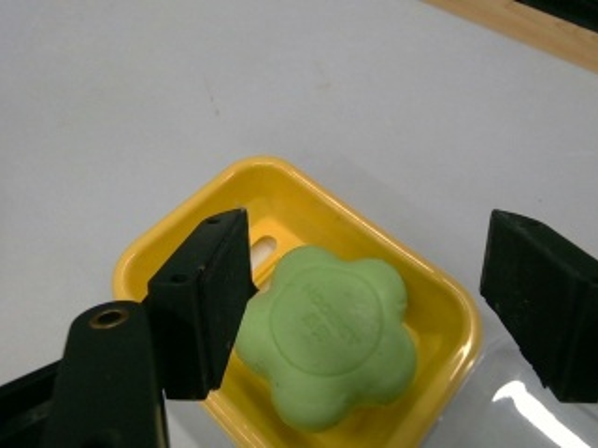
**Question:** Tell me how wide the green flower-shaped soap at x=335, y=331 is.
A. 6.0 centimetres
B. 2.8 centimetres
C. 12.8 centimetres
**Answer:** A.

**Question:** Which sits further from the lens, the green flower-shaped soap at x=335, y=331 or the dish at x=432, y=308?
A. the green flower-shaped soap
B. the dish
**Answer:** B.

